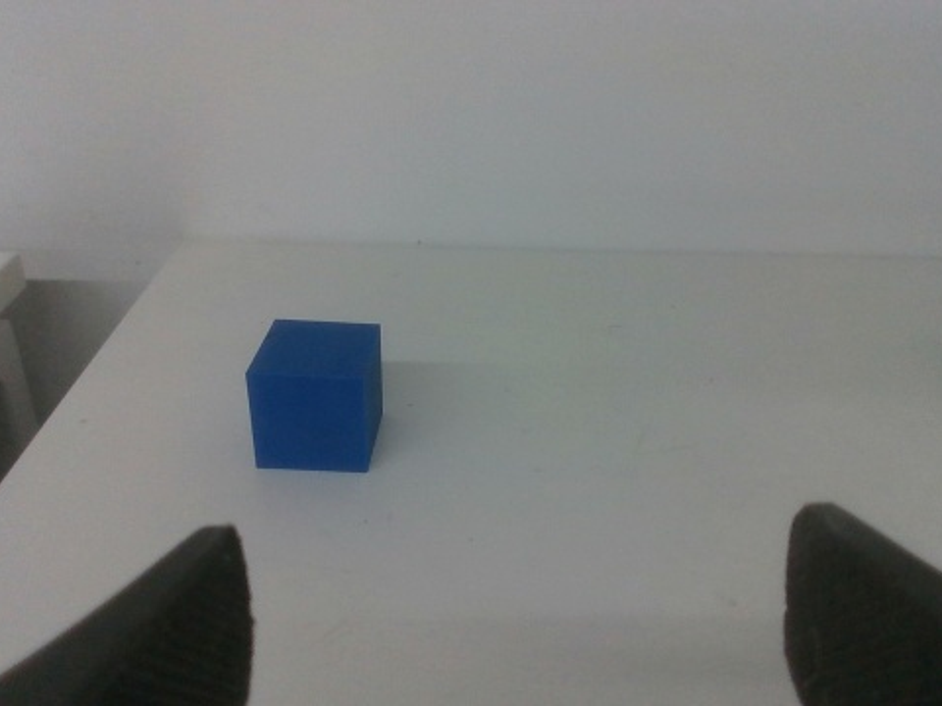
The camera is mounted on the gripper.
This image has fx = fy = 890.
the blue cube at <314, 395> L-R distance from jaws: left: 83 mm
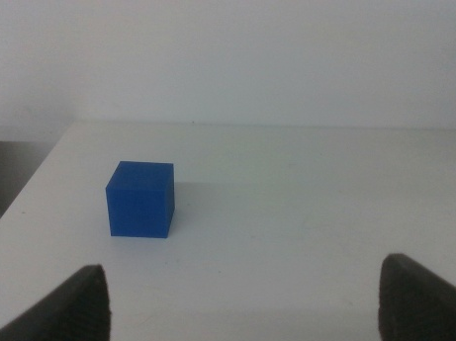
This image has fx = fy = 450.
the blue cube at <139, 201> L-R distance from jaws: left: 85 mm
